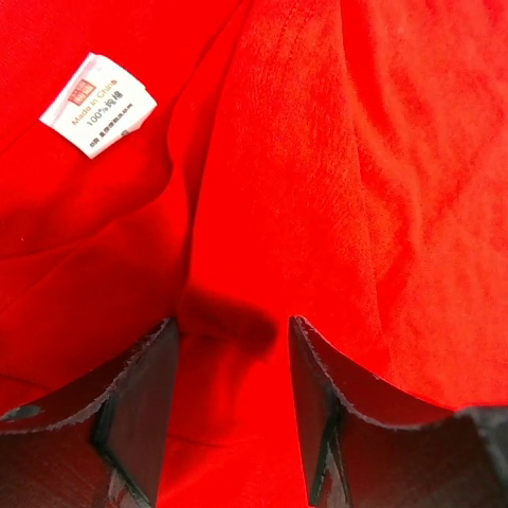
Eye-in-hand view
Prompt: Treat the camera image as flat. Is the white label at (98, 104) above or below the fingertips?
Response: Above.

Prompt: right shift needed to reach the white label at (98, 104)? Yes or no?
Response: No.

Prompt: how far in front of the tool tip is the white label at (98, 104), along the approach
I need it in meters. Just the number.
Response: 0.020

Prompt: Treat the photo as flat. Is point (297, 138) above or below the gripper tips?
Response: Above.

